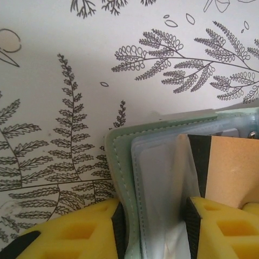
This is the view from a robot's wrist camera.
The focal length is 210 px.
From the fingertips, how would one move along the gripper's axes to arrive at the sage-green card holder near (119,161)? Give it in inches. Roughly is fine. 1 in left, then 1 in up, then 0 in forward
